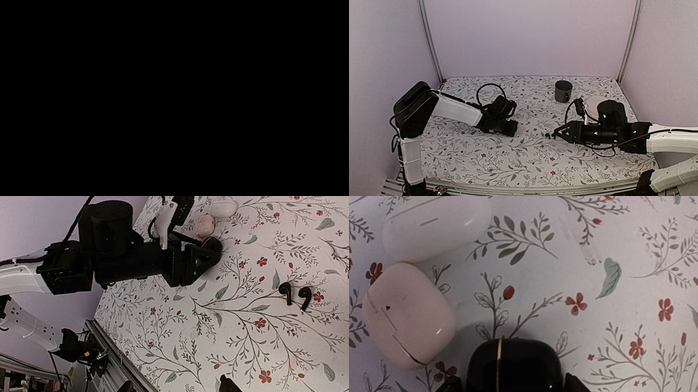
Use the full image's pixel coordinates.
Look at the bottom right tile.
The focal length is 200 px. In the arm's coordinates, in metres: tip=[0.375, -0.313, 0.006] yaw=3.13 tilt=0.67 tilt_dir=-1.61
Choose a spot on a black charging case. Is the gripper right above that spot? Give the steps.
Black charging case: at (514, 375)
Where the gripper would land: (513, 385)
Error right in the picture ~ 0.001 m
Error up in the picture ~ 0.009 m
Picture right, in the arm's axes = (cos(yaw), sin(yaw)) = (cos(3.13), sin(3.13)) = (-1.000, 0.012)
Picture up, in the arm's axes = (-sin(yaw), cos(yaw)) = (-0.012, -1.000)
Move = error right * picture right + error up * picture up = 0.001 * (-1.000, 0.012) + 0.009 * (-0.012, -1.000) = (-0.001, -0.009) m
Target = tip + move = (0.375, -0.313) + (-0.001, -0.009) = (0.374, -0.322) m
Distance to move = sqrt((-0.001)**2 + (-0.009)**2) = 0.009 m
Lined up (within 0.02 m)? 0.009 < 0.02, so yes
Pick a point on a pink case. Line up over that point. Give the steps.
Pink case: at (408, 311)
Where the gripper would land: (513, 385)
Error right in the picture ~ -0.048 m
Error up in the picture ~ 0.036 m
Picture right, in the arm's axes = (cos(yaw), sin(yaw)) = (cos(3.13), sin(3.13)) = (-1.000, 0.012)
Picture up, in the arm's axes = (-sin(yaw), cos(yaw)) = (-0.012, -1.000)
Move = error right * picture right + error up * picture up = -0.048 * (-1.000, 0.012) + 0.036 * (-0.012, -1.000) = (0.048, -0.037) m
Target = tip + move = (0.375, -0.313) + (0.048, -0.037) = (0.423, -0.350) m
Distance to move = sqrt(0.048**2 + (-0.037)**2) = 0.061 m
Already lined up (within 0.02 m)? 0.061 >= 0.02, so no
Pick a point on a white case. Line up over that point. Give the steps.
White case: at (436, 223)
Where the gripper would land: (513, 385)
Error right in the picture ~ -0.039 m
Error up in the picture ~ 0.082 m
Picture right, in the arm's axes = (cos(yaw), sin(yaw)) = (cos(3.13), sin(3.13)) = (-1.000, 0.012)
Picture up, in the arm's axes = (-sin(yaw), cos(yaw)) = (-0.012, -1.000)
Move = error right * picture right + error up * picture up = -0.039 * (-1.000, 0.012) + 0.082 * (-0.012, -1.000) = (0.038, -0.082) m
Target = tip + move = (0.375, -0.313) + (0.038, -0.082) = (0.413, -0.395) m
Distance to move = sqrt(0.038**2 + (-0.082)**2) = 0.090 m
Already lined up (within 0.02 m)? 0.090 >= 0.02, so no
